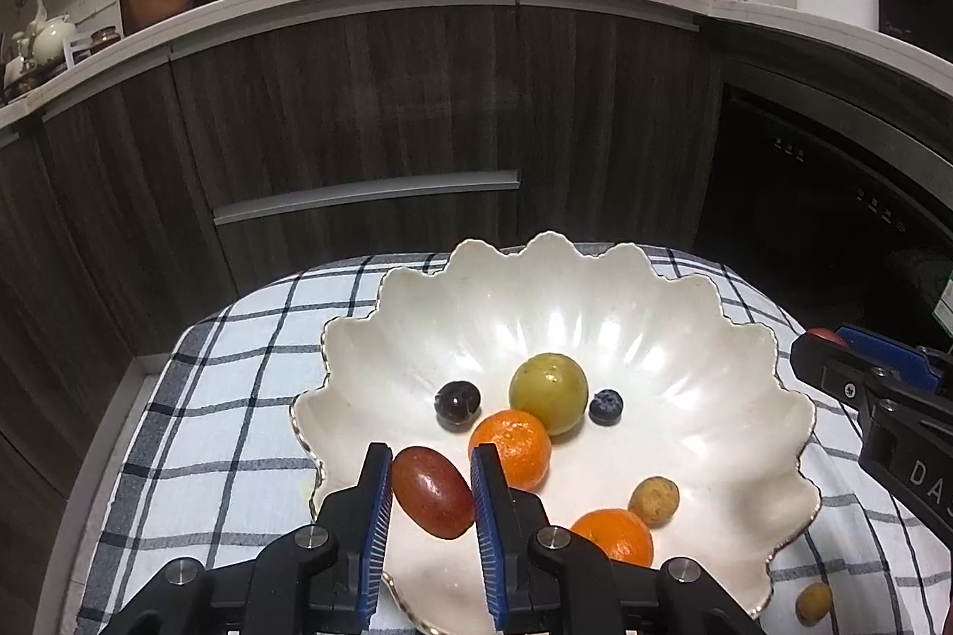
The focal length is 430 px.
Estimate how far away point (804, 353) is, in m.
0.121
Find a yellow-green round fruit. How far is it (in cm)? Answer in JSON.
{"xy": [548, 386], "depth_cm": 22.9}
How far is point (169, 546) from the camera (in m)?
0.205
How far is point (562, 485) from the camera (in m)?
0.225
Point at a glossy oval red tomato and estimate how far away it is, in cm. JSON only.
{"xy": [430, 488], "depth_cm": 10.3}
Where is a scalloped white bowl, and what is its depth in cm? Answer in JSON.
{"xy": [712, 421], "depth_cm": 22.9}
